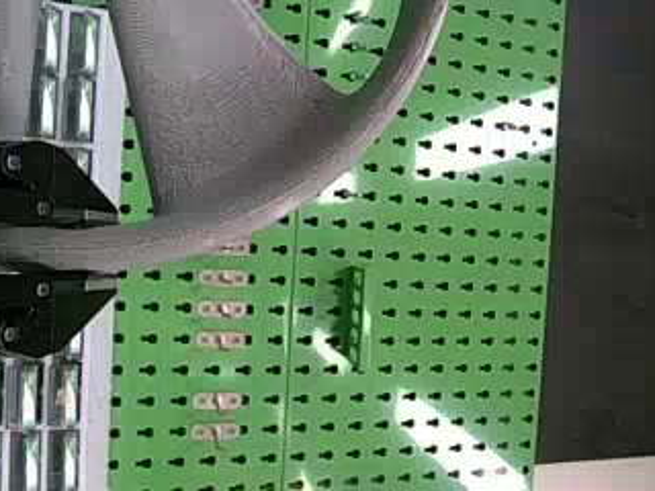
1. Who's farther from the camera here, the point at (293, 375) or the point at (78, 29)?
The point at (293, 375)
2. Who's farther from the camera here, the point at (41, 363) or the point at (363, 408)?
The point at (363, 408)
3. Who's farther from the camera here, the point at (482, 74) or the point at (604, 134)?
The point at (604, 134)
